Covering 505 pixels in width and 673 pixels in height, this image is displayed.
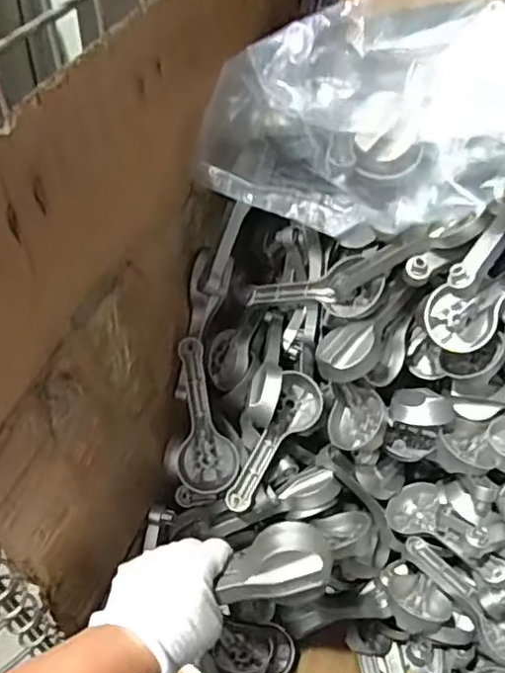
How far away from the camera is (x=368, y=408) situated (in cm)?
56.9

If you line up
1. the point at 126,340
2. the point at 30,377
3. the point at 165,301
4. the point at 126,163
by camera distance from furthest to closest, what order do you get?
the point at 165,301 > the point at 126,340 > the point at 126,163 > the point at 30,377

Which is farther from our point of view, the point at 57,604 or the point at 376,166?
the point at 376,166

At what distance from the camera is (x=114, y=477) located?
521 mm

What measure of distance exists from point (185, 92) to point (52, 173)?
165 millimetres

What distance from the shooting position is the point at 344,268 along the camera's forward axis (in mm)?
574

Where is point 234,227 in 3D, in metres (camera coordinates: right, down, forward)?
(-0.015, -0.088, 0.574)

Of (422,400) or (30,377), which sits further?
(422,400)

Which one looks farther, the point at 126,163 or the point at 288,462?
the point at 288,462

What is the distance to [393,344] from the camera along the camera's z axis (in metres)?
0.590

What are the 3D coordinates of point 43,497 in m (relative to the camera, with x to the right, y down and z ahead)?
(-0.141, 0.111, 0.428)

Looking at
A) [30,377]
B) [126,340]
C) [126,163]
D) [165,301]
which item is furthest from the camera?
[165,301]

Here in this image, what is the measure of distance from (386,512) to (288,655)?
185 millimetres

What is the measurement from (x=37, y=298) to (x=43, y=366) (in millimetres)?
47

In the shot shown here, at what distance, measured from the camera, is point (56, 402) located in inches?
16.72

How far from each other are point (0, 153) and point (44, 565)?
0.271 m

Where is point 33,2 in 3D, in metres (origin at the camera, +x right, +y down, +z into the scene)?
(-0.315, -0.468, 1.033)

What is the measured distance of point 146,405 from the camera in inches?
21.67

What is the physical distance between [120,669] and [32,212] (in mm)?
268

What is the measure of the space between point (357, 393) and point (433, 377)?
3.42 inches

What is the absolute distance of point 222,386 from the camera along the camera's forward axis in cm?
62.8

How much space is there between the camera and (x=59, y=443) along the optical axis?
0.437 metres

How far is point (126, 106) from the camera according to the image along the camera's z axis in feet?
1.429
